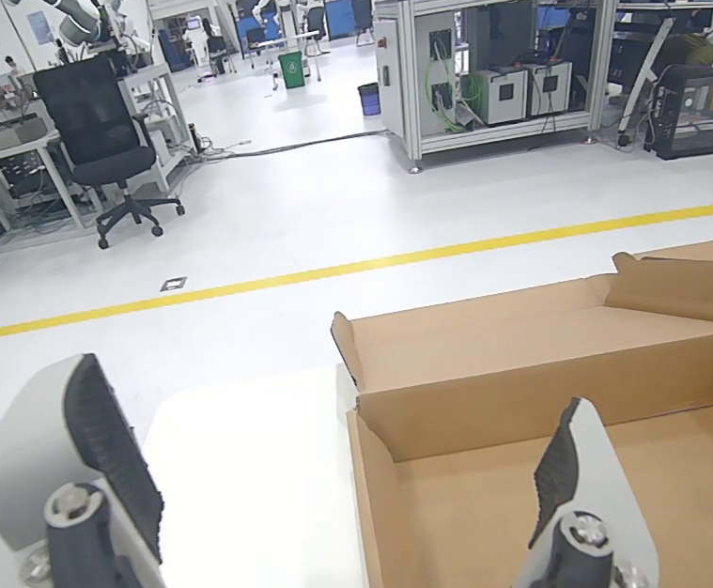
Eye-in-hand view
Q: Give me the depth of the spot at pixel (679,394). [metres]
A: 0.4 metres
Q: hey which is further back, the spot at pixel (562,259) or the spot at pixel (169,386)
A: the spot at pixel (562,259)
Q: Find out if the spot at pixel (202,172) is farther than 2 metres from the camera
Write 1 for yes and 0 for no.
A: 1
Q: depth of the spot at pixel (362,568)
[metres]
A: 0.3 metres
Q: Okay, the spot at pixel (485,213) versus the spot at pixel (68,214): which one's closer to the camera?
A: the spot at pixel (485,213)
Q: Estimate the real-world distance between the spot at pixel (68,214) and the spot at pixel (202,172). [metres]
A: 1.1 metres
Q: Length of the straight line joining the spot at pixel (562,259) and the spot at pixel (169,386)? [metres]
A: 1.6 metres
